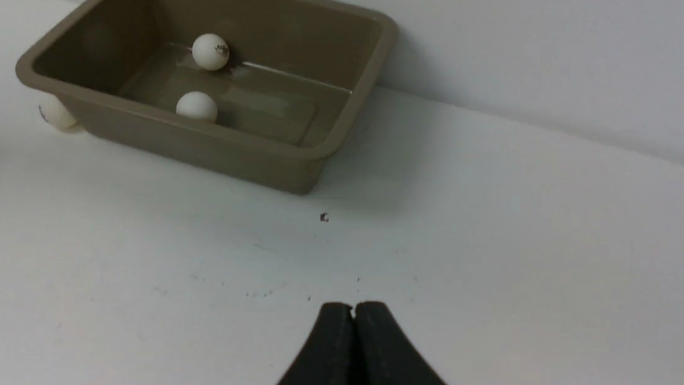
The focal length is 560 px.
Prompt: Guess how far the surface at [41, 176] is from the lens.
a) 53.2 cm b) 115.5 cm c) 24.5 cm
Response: a

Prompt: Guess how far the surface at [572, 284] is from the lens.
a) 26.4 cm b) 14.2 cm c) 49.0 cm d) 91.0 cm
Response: c

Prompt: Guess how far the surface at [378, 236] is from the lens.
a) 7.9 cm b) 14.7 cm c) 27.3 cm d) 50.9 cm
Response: d

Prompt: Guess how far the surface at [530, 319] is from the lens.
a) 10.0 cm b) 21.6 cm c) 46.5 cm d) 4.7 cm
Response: c

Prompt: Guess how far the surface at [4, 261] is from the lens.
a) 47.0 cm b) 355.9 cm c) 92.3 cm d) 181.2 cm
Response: a

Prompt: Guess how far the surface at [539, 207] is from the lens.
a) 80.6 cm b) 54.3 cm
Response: b

